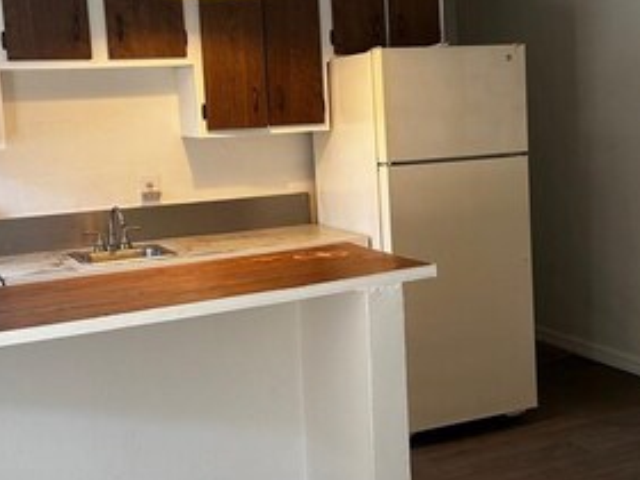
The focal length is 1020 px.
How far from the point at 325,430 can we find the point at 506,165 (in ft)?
5.54

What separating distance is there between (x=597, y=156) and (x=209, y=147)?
199 centimetres

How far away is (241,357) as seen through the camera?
10.4 ft

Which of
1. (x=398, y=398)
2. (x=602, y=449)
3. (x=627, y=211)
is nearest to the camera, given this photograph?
(x=398, y=398)

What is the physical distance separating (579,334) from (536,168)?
3.15 feet

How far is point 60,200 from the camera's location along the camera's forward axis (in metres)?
4.37

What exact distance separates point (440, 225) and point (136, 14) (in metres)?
1.50

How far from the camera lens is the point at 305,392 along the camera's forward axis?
3259mm

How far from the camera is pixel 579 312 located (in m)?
5.44

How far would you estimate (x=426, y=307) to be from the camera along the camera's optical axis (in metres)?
4.28

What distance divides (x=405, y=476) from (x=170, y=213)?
6.60ft

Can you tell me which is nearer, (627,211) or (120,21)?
(120,21)

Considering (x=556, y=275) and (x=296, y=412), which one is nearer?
(x=296, y=412)

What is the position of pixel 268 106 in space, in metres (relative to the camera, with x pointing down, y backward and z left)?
(-0.57, -4.36, 0.22)

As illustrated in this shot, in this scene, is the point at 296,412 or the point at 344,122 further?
the point at 344,122

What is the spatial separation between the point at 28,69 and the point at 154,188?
0.75m

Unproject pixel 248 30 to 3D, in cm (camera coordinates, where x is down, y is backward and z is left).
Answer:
(-88, -430, 30)

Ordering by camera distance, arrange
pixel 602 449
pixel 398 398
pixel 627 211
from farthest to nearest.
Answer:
pixel 627 211, pixel 602 449, pixel 398 398

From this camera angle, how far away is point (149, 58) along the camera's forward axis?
419 centimetres

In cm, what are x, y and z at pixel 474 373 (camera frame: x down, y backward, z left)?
(58, -439, -67)

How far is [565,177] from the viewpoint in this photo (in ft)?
17.7

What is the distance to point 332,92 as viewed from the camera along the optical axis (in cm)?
448

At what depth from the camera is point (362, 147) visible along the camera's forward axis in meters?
4.28
